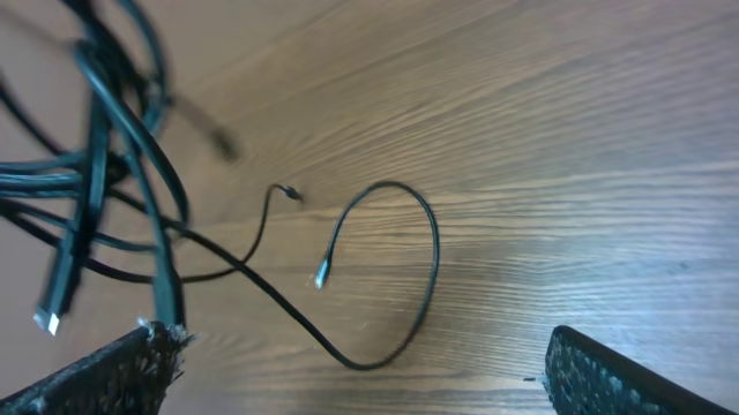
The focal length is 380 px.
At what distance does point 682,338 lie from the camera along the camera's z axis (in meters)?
0.24

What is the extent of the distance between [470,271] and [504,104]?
17.2 centimetres

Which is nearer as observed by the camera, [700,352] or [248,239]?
[700,352]

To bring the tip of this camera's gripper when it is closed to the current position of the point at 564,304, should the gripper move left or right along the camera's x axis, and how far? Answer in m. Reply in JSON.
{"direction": "right", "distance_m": 0.151}

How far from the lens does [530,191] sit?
12.91 inches

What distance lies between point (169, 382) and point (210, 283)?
0.51 meters

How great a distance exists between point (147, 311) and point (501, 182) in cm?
61.9

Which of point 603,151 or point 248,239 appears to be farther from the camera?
point 248,239

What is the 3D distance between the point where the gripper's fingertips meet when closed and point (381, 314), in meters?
0.29

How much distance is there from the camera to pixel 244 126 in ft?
2.19

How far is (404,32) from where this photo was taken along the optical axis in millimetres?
503

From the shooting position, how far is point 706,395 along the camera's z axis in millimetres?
223

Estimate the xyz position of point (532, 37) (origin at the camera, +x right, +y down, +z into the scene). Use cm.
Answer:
(17.2, -17.4, 38.3)

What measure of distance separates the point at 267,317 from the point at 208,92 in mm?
572

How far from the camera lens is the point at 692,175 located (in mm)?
264

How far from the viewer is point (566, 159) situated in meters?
0.32

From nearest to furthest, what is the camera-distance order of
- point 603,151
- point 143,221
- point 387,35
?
point 603,151 → point 387,35 → point 143,221

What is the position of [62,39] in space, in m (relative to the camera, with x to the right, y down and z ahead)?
(-0.704, -0.386, 0.861)

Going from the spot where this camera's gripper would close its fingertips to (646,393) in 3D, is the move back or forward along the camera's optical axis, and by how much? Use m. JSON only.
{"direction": "back", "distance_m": 0.032}

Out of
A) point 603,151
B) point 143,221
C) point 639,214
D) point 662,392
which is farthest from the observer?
point 143,221

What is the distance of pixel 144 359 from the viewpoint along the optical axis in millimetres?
81

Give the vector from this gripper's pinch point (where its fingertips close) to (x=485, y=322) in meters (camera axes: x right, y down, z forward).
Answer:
(0.100, 0.062, 0.216)

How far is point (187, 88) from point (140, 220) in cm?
34.0

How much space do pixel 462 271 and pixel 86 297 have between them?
86.8 centimetres

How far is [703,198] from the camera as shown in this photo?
0.26 metres

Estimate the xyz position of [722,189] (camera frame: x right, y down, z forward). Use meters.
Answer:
(0.242, -0.011, 0.252)

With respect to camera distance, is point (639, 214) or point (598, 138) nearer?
point (639, 214)
